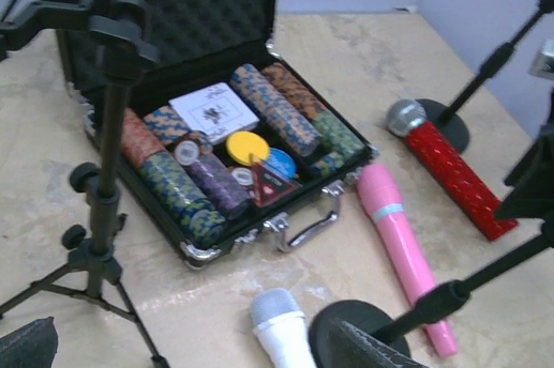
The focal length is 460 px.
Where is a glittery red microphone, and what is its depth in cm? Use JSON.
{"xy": [437, 155], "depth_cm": 61.4}
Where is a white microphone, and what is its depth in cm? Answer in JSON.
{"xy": [280, 321], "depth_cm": 40.6}
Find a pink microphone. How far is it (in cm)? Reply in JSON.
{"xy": [377, 189], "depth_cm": 53.9}
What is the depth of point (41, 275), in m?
0.42
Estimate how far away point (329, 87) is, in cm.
68.1
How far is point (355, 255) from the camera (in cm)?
52.8
